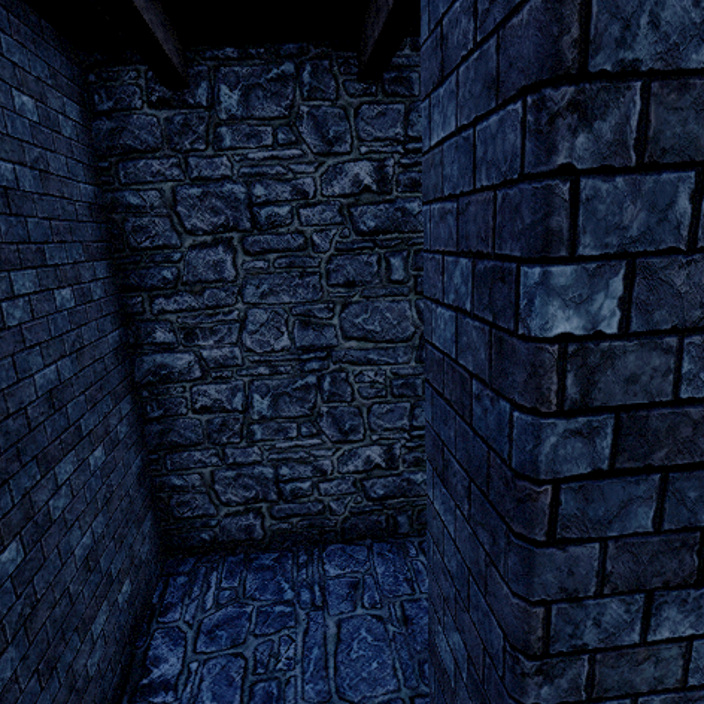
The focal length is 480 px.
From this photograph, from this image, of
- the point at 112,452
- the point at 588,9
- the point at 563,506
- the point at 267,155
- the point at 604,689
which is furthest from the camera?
the point at 267,155

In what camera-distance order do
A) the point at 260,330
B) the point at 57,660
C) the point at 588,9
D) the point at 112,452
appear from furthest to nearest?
the point at 260,330 > the point at 112,452 > the point at 57,660 > the point at 588,9

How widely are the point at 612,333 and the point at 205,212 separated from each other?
491 centimetres

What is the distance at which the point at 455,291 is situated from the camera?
5.49ft

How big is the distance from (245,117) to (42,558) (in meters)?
4.53

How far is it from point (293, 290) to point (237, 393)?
143cm

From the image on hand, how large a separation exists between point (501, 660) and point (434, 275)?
1.33m

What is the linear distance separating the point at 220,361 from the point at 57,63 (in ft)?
10.7

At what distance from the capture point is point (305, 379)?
586 cm

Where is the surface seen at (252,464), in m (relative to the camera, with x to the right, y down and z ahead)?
(-1.29, 1.45, 6.02)

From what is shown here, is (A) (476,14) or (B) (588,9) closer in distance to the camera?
(B) (588,9)

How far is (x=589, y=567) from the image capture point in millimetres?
1341

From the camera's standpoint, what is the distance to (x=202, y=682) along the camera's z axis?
14.5 feet

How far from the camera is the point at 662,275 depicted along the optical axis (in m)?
1.17

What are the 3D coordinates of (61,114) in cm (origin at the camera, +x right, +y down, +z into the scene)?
(-265, -216, 424)

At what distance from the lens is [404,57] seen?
5.20 metres

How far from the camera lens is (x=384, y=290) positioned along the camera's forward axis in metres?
5.74

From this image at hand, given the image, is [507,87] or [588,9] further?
[507,87]

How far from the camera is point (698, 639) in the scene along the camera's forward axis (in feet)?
4.76

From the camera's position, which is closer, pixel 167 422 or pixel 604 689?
pixel 604 689

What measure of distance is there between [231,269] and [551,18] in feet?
15.7

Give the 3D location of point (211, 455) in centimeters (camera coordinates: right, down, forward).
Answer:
(-180, 132, 592)

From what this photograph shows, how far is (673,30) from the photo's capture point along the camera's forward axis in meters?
1.05
